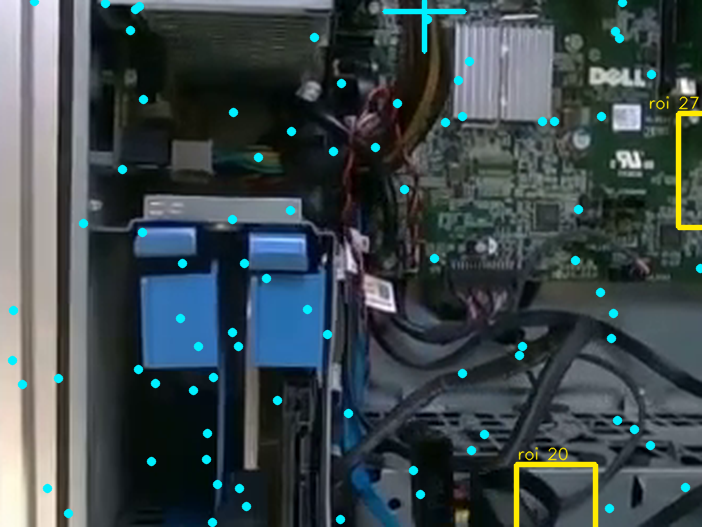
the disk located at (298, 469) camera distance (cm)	24.4
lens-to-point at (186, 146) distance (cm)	27.6
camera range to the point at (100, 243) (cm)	22.6
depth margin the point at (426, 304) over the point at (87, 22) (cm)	17.5
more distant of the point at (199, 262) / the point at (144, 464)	point at (144, 464)
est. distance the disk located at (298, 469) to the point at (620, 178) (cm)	22.3
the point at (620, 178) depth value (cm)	38.8
